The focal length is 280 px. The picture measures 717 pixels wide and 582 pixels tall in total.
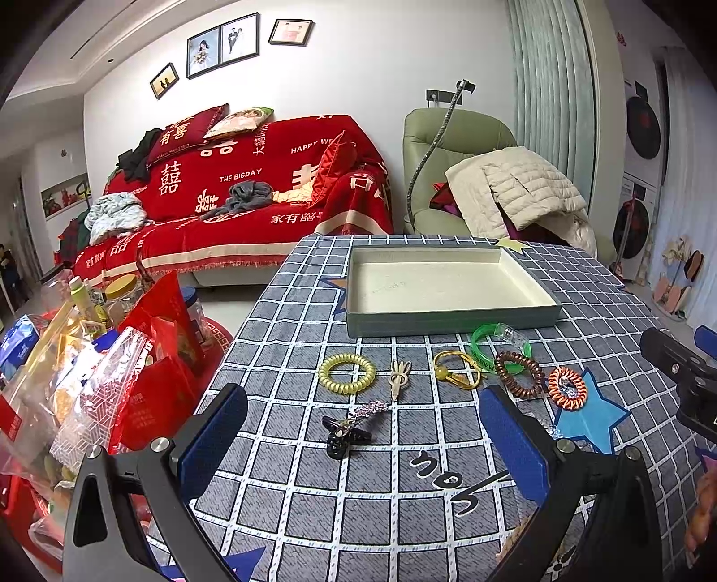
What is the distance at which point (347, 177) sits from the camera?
1032mm

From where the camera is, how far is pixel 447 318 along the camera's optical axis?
30.9 centimetres

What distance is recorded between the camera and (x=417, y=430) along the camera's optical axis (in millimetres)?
217

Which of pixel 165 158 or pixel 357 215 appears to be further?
pixel 165 158

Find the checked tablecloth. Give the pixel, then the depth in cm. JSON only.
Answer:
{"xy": [313, 492], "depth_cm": 17.1}

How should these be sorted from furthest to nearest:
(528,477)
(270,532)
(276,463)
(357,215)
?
(357,215) → (276,463) → (270,532) → (528,477)

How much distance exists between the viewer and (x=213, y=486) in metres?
0.17

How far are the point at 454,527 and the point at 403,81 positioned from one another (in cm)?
214.5

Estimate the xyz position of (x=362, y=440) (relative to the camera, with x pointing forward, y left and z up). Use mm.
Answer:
(212, -1, -112)

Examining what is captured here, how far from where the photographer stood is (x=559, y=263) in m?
0.50

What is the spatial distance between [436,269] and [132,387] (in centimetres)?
50.0

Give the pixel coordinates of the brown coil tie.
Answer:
(520, 374)

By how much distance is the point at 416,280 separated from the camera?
431 mm

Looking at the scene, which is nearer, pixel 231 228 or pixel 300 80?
pixel 231 228

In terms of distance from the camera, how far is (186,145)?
141.0 cm

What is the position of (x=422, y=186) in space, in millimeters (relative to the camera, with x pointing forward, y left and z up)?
(1234, -297, 583)

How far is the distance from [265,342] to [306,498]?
200 millimetres

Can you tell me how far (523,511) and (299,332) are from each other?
30.6 centimetres

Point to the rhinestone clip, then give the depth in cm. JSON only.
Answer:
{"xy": [354, 418], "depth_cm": 20.9}

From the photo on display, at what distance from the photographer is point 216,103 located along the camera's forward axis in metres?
1.50

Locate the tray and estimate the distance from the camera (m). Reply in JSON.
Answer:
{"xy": [448, 320], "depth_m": 0.310}

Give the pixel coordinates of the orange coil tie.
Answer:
(567, 387)
